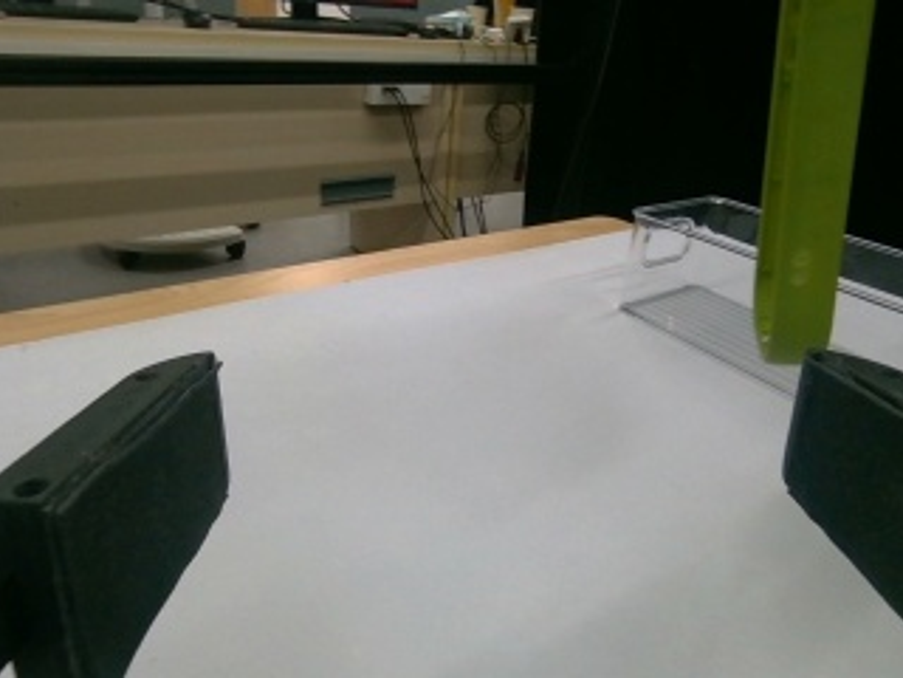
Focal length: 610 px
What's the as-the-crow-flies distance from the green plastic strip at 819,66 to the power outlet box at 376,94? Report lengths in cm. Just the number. 147
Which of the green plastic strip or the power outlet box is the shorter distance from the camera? green plastic strip
